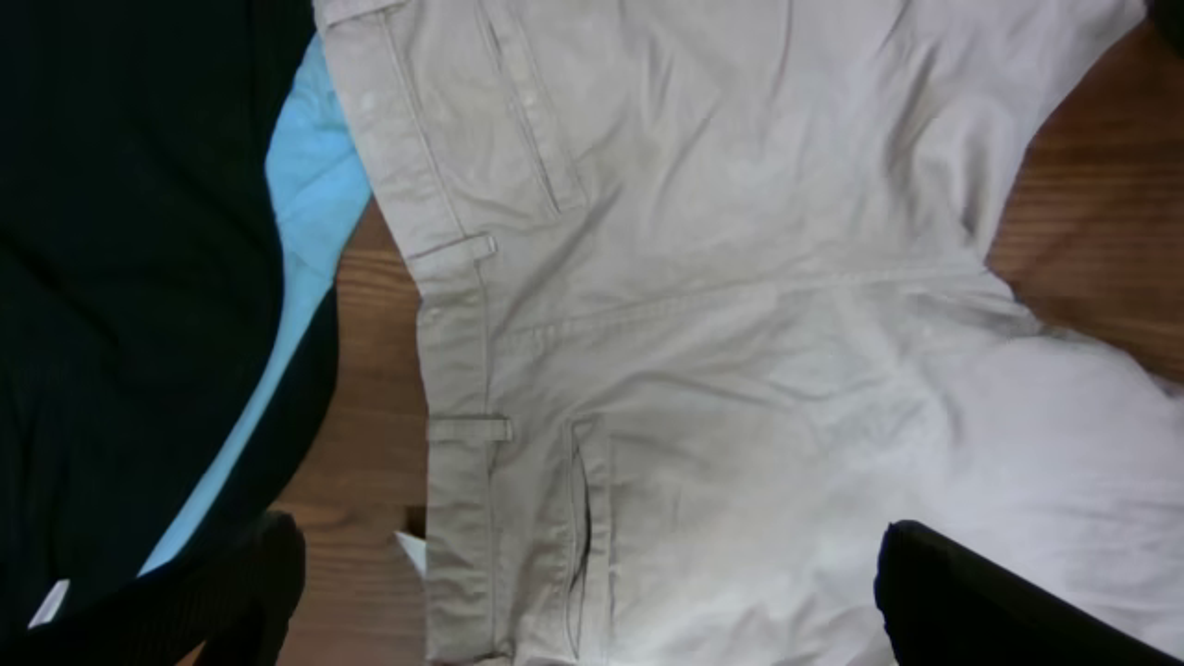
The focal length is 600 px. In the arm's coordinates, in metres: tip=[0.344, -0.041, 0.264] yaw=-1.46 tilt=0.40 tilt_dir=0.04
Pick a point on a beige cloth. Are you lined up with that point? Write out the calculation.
Beige cloth: at (746, 376)
Where the gripper would land: (581, 362)
Offset right in the image ≈ 0.101 m
Offset up in the image ≈ -0.007 m
Image right, in the arm's axes = (cos(yaw), sin(yaw)) = (cos(-1.46), sin(-1.46)) = (0.111, -0.994)
Image up, in the arm's axes = (-sin(yaw), cos(yaw)) = (0.994, 0.111)
Move = offset right * image right + offset up * image up = 0.101 * (0.111, -0.994) + (-0.007) * (0.994, 0.111) = (0.004, -0.101) m
New position = tip + move = (0.344, -0.041) + (0.004, -0.101) = (0.348, -0.142) m
Length of the move = sqrt(0.004^2 + (-0.101)^2) = 0.101 m
Lined up (within 0.02 m)? 0.101 >= 0.02, so no
